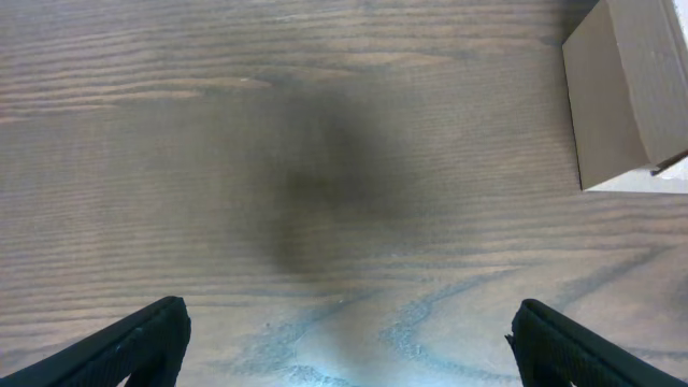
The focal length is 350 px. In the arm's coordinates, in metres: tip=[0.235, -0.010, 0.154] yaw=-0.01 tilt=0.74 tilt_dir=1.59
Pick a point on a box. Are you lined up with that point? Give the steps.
Box: at (625, 47)
Going straight down, the gripper lands at: (350, 304)
Offset right in the image ≈ 0.179 m
Offset up in the image ≈ 0.165 m
Image right, in the arm's axes = (cos(yaw), sin(yaw)) = (cos(-0.01), sin(-0.01)) = (1.000, -0.010)
Image up, in the arm's axes = (-sin(yaw), cos(yaw)) = (0.010, 1.000)
Move = offset right · image right + offset up · image up = 0.179 · (1.000, -0.010) + 0.165 · (0.010, 1.000) = (0.181, 0.163) m
Target = tip + move = (0.235, -0.010) + (0.181, 0.163) = (0.416, 0.153) m
Distance to move = √(0.181² + 0.163²) = 0.244 m
Lined up (within 0.02 m)? 0.244 ≥ 0.02, so no
